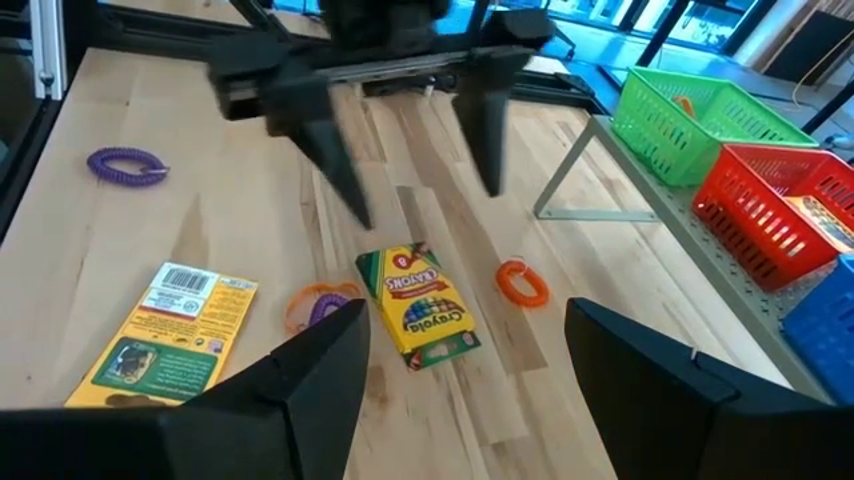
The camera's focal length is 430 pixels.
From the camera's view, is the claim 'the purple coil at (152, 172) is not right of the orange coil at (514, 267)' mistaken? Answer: no
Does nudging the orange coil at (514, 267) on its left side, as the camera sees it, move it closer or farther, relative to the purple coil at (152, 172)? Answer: farther
